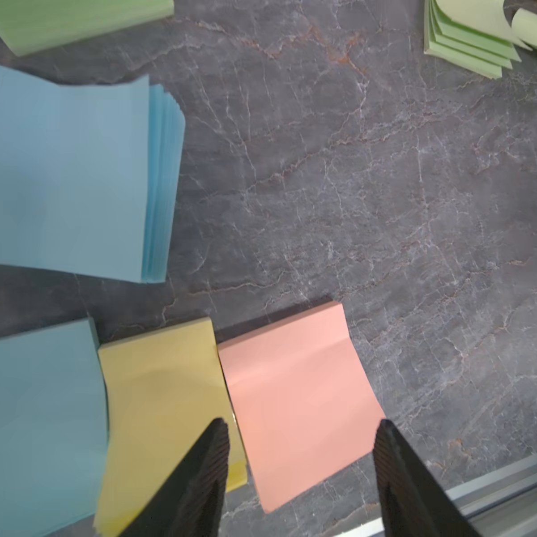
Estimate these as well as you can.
Q: Suppose the gripper extends 60 mm forward. Do the fingertips end up short of the point level with the thin yellow paper @ (162, 372)?
A: No.
Q: Which horizontal direction in the frame should the gripper slide to get away from the thin yellow paper @ (162, 372)?
A: right
Q: Would a person carrying the thin yellow paper @ (162, 372) over to the pale green square paper page @ (34, 25) have to move it toward the right or the left side of the photo?
A: left
Q: Within the camera frame, is the pale green square paper page @ (34, 25) situated up or down from the thin yellow paper @ (162, 372)?
A: up
